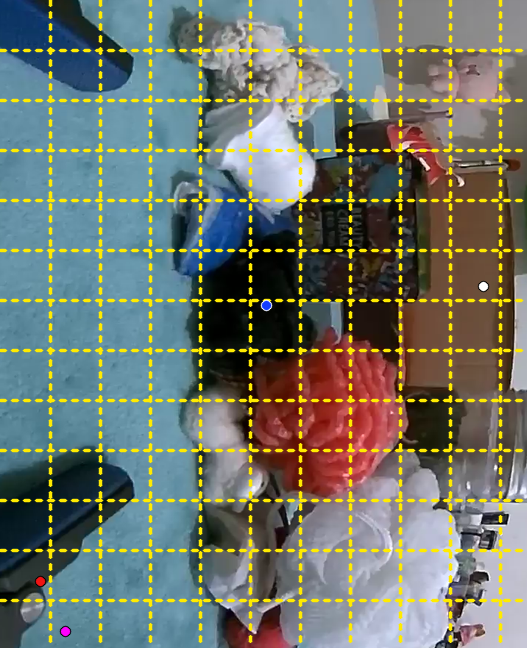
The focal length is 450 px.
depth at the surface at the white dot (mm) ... 485
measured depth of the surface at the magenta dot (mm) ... 94
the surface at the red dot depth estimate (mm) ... 67
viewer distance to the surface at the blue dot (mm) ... 137
